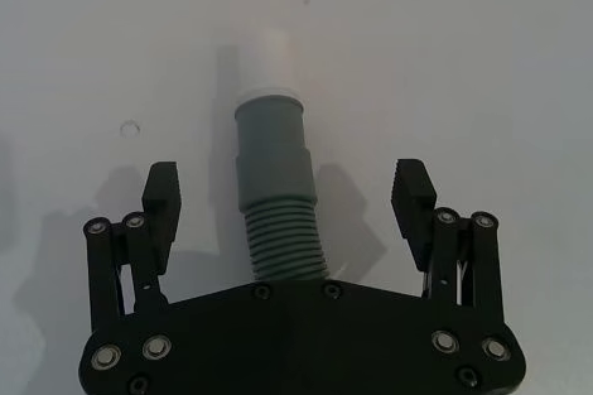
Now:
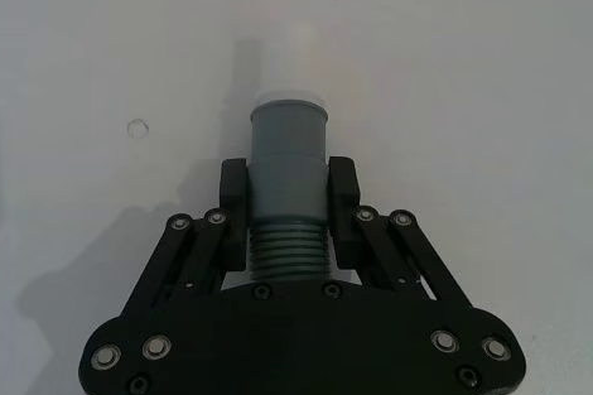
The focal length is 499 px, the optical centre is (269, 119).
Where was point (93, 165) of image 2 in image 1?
[92, 164]
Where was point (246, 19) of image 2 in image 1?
[225, 27]
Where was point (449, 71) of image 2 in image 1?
[411, 65]
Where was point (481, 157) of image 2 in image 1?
[440, 141]
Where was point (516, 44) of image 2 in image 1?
[473, 38]
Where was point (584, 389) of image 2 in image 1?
[535, 343]
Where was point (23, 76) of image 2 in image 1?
[28, 88]
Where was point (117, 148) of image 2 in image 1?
[112, 147]
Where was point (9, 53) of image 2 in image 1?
[15, 68]
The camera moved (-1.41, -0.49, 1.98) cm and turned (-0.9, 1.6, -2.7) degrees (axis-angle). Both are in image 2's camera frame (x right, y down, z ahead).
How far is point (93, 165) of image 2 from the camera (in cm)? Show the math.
Same point in image 1: (92, 164)
Lens distortion: small
With the camera's turn undone = (92, 164) rotated by (0.9, -1.6, 2.7) degrees = (75, 148)
Parallax in x = 75 - 93 = -18 px
Pixels from centre = 75 - 269 = -194 px
Depth = (focal length · move right - pixels from centre · move ahead) / parallax = (499 · (-1.41) - (-194) · 1.98) / (-18) = (-703.59 - (-384.12)) / (-18) = -319.47 / (-18) = 17.7 cm
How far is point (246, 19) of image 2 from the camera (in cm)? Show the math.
Same point in image 1: (225, 27)
Lens distortion: small
With the camera's turn undone = (225, 27) rotated by (0.9, -1.6, 2.7) degrees = (215, 16)
Parallax in x = 215 - 246 = -31 px
Pixels from centre = 215 - 269 = -54 px
Depth = (focal length · move right - pixels from centre · move ahead) / parallax = (499 · (-1.41) - (-54) · 1.98) / (-31) = (-703.59 - (-106.92)) / (-31) = -596.67 / (-31) = 19.2 cm
